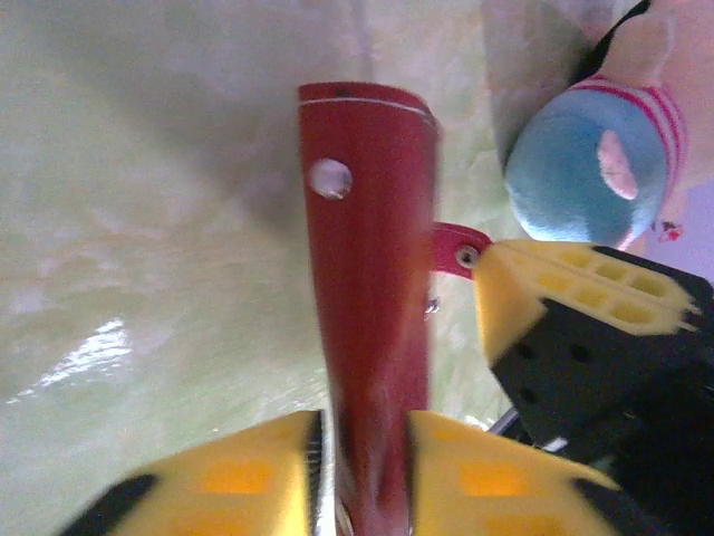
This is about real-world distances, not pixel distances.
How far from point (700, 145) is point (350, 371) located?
0.748 feet

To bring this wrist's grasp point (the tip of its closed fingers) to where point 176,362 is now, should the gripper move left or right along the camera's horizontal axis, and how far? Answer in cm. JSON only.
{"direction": "left", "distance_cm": 5.0}

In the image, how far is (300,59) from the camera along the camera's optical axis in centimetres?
12.1

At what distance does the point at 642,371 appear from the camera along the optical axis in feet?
0.371

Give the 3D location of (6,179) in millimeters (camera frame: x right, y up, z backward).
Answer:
(-65, 16, -81)

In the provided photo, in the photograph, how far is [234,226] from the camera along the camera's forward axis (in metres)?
0.121

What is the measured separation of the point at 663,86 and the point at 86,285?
0.838ft

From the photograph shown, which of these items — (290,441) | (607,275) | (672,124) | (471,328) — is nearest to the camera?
(290,441)

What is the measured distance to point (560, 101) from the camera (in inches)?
8.29

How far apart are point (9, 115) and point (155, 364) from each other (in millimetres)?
64

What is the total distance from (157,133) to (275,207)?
0.128ft

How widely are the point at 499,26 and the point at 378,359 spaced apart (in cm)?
16.5

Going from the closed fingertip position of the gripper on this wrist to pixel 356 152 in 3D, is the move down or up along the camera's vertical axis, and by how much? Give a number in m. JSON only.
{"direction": "up", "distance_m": 0.055}

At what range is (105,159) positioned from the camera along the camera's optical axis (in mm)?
92

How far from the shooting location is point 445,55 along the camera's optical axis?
170mm

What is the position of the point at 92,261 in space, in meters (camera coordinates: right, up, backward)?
(-0.058, 0.001, -0.096)

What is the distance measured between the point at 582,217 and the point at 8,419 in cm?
21.9

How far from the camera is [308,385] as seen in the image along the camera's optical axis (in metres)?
0.164

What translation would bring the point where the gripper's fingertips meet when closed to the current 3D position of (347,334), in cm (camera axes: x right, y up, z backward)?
(-0.3, 1.4, -1.2)

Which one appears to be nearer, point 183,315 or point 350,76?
point 183,315

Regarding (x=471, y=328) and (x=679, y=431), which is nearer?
(x=679, y=431)

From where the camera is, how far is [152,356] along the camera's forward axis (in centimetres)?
11.3

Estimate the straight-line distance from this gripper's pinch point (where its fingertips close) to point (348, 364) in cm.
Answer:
1.5

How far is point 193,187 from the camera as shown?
10.8 cm

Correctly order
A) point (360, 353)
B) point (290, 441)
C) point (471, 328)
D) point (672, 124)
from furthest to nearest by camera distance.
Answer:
1. point (471, 328)
2. point (672, 124)
3. point (360, 353)
4. point (290, 441)

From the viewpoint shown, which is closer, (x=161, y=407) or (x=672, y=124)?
(x=161, y=407)

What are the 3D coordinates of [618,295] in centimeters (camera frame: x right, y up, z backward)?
(8.1, -0.9, -13.4)
